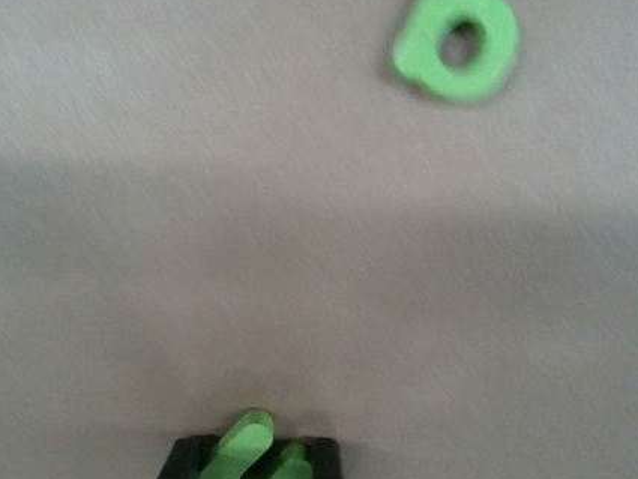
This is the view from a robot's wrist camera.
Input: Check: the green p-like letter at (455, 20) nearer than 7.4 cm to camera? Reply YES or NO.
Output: NO
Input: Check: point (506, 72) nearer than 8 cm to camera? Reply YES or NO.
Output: NO
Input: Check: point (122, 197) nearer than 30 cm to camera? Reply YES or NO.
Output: YES
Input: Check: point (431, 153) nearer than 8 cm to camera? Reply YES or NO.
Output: NO
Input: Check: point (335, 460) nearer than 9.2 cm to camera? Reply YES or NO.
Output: NO
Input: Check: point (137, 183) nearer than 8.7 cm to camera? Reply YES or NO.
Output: NO
